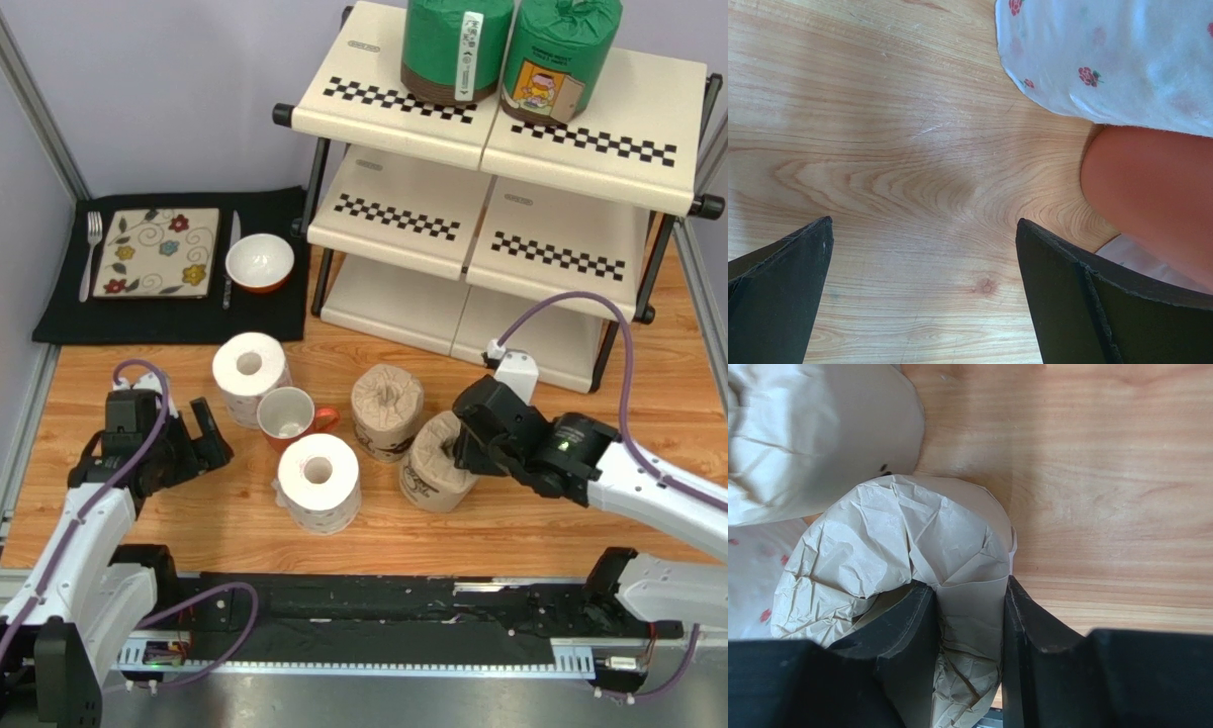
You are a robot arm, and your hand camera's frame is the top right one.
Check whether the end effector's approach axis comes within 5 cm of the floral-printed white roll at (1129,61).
nope

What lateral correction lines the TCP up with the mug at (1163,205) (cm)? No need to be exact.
10 cm right

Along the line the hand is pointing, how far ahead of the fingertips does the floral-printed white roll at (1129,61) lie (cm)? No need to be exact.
~1 cm

